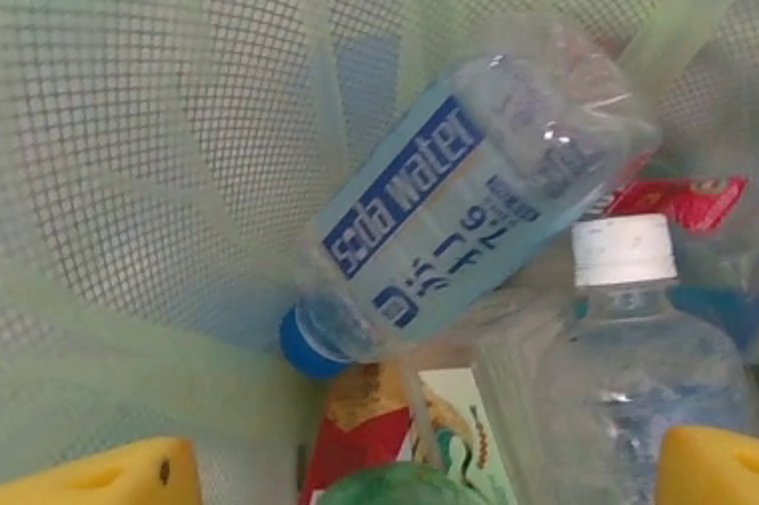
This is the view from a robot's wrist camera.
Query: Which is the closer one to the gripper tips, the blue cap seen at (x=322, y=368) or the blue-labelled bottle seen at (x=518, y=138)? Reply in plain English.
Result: Should be the blue-labelled bottle.
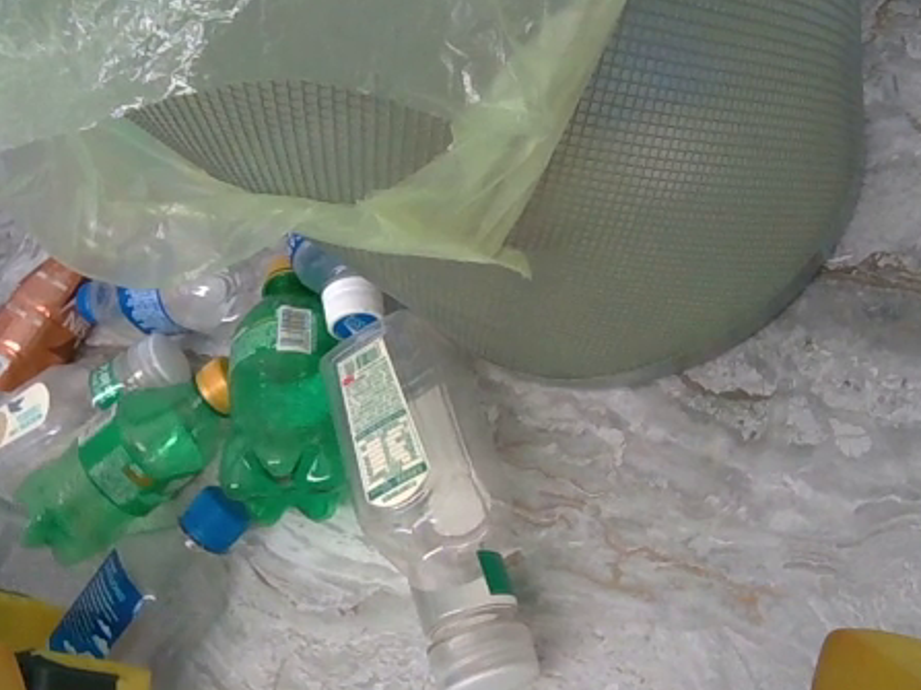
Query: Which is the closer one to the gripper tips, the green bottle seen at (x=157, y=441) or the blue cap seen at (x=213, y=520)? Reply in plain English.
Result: Should be the blue cap.
